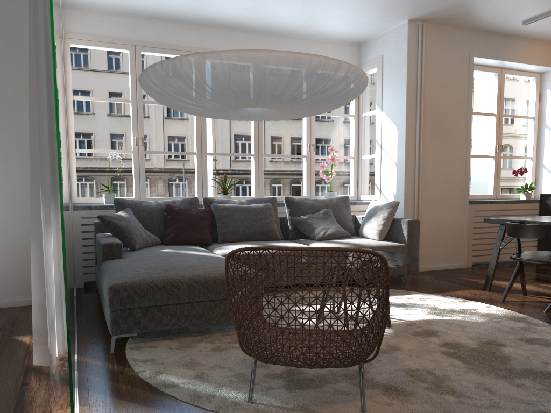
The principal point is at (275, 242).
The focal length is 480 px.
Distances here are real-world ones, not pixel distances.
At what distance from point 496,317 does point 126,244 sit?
9.83 feet

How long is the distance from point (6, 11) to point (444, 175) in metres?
4.60

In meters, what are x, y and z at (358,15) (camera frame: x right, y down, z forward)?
(0.87, -2.40, 5.04)

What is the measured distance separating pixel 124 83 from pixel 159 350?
197 feet

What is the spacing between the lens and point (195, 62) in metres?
2.47

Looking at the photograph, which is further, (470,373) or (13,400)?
(470,373)

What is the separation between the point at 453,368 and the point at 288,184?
5276 centimetres

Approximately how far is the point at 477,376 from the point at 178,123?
5832cm

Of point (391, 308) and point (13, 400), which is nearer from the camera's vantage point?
point (13, 400)

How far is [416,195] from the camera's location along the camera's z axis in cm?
539

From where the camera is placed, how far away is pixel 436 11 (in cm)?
493

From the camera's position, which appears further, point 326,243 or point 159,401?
point 326,243

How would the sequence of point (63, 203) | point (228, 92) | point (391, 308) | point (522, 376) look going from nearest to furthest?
1. point (63, 203)
2. point (522, 376)
3. point (228, 92)
4. point (391, 308)

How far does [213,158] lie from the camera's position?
182ft

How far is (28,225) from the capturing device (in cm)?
392

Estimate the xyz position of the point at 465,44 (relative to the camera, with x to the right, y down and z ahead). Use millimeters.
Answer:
(2192, -2289, 5500)

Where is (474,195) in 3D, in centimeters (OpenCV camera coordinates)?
(254, -60, 607)

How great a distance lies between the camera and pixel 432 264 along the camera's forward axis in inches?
221

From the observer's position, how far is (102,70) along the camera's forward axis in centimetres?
5641

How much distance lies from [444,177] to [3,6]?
182 inches

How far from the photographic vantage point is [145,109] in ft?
187

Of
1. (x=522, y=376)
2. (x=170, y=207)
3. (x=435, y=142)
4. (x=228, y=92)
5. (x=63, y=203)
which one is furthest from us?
(x=435, y=142)

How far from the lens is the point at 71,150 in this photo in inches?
191
